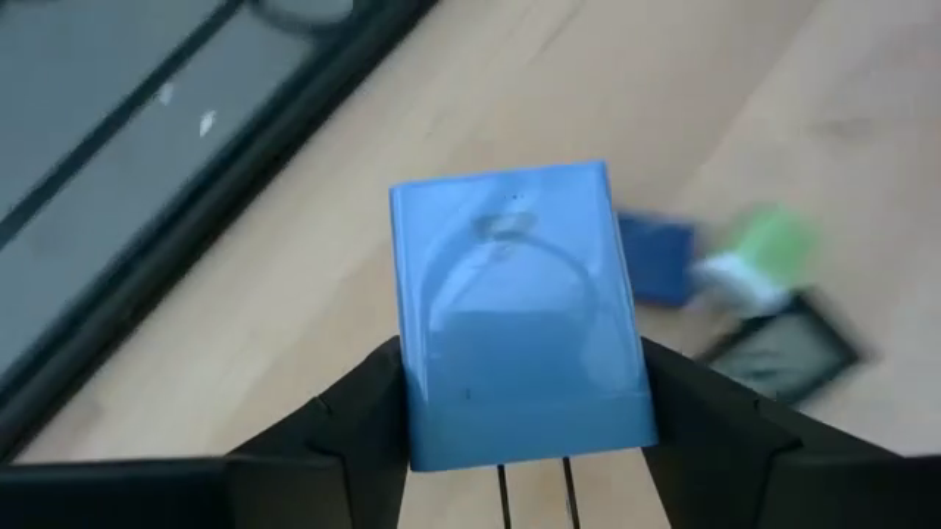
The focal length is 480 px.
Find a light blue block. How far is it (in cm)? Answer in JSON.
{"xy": [507, 310], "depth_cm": 8.7}
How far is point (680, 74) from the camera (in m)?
0.219
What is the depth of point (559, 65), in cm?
22.6
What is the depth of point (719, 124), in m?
0.211
